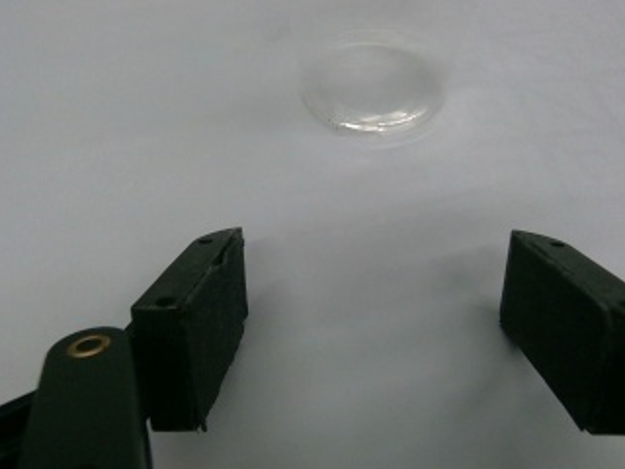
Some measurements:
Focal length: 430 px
So how far away from us is the cup in this picture? If something is missing from the image, reply null.
Roughly 15.3 centimeters.
How far away from the viewer does the spot at pixel 249,296 sit?
It's 12.0 centimeters away.
